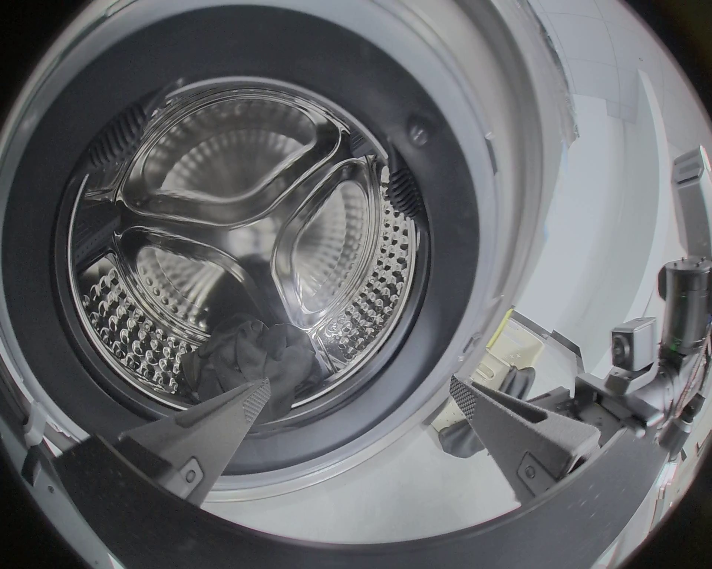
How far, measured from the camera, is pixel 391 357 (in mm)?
209

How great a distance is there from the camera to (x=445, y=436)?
436 mm

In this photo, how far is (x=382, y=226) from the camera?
14.61 inches

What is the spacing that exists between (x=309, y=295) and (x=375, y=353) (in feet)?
0.762

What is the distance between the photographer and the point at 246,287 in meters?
0.323

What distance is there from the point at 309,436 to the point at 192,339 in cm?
29.2

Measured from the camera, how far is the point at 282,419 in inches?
7.76

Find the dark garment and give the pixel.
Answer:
(252, 363)

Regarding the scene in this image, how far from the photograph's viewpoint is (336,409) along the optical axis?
21.0cm

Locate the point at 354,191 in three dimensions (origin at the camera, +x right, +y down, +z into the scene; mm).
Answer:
(-3, -182, 358)

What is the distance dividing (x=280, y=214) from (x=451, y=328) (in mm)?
294

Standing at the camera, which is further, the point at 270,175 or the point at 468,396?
the point at 270,175

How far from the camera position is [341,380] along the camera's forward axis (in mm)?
234

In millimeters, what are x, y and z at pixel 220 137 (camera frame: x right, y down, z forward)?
(-209, -227, 213)

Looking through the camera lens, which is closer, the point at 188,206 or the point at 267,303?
the point at 188,206

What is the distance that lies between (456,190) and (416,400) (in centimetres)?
18.3

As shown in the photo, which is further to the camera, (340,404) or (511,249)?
(340,404)

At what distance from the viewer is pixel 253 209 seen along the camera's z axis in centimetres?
27.2
